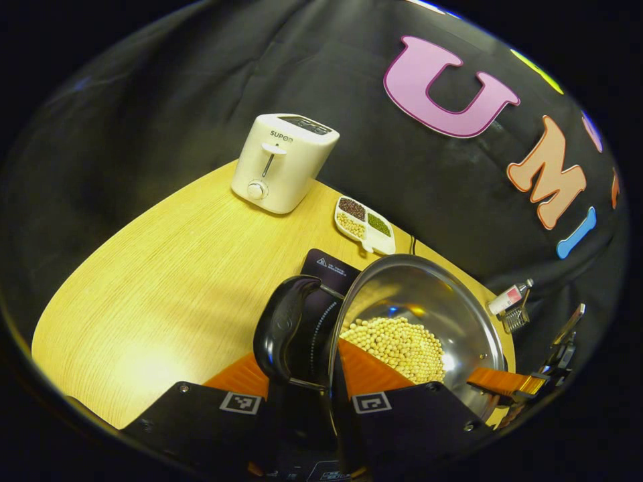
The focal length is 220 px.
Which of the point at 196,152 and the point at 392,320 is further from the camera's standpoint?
the point at 196,152

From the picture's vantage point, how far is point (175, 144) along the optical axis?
0.386m

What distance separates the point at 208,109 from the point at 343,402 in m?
0.601

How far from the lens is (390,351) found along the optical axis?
0.190 m

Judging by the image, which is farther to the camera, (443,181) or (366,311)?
(443,181)

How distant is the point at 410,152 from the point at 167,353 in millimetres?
568

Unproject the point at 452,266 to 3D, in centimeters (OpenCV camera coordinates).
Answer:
(40.5, 8.4, 56.6)

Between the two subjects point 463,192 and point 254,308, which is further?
point 463,192

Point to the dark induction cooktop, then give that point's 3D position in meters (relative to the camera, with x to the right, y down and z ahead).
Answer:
(331,268), at (0.012, 0.036, 0.247)

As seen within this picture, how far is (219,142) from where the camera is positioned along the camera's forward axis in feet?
1.504

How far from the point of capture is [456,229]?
1.660 ft

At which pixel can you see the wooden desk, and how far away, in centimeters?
(161, 281), 17.3 centimeters

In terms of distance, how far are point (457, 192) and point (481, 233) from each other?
0.553 ft

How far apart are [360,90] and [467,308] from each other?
50.0cm

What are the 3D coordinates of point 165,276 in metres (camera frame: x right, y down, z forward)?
(-0.164, 0.042, 0.180)

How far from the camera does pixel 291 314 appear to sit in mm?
105

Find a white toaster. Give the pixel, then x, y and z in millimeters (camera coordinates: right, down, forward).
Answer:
(283, 161), at (-51, -126, 274)

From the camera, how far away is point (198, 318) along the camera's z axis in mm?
170

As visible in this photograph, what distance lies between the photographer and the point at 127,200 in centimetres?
39.3

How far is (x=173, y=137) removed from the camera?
368mm
